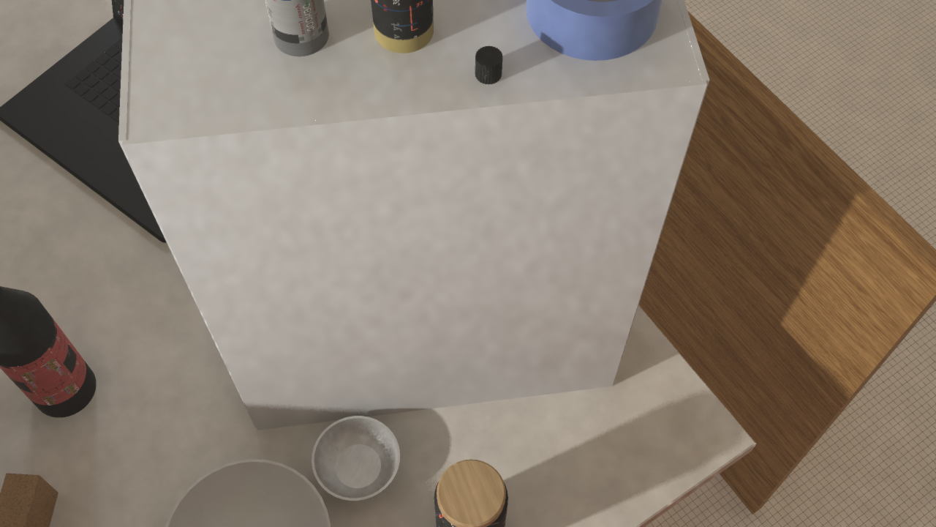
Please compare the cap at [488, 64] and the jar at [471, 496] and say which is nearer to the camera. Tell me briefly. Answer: The cap.
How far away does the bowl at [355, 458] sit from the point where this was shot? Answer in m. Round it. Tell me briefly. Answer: Estimated at 1.2 m.
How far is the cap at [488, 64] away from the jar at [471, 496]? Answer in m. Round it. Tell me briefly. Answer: Roughly 0.5 m.
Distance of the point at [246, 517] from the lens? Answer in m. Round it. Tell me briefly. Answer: Around 1.2 m.
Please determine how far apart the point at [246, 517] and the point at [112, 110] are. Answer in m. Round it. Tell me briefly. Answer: About 0.6 m apart.
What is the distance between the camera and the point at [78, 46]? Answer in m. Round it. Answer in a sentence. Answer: The depth is 1.5 m.
